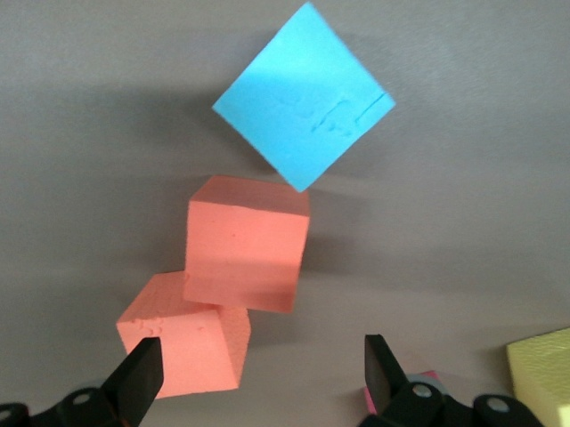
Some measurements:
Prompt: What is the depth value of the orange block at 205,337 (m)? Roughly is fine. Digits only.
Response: 0.20

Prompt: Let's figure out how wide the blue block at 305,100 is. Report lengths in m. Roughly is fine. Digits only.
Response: 0.06

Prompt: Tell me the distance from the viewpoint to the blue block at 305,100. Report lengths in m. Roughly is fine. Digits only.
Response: 0.16

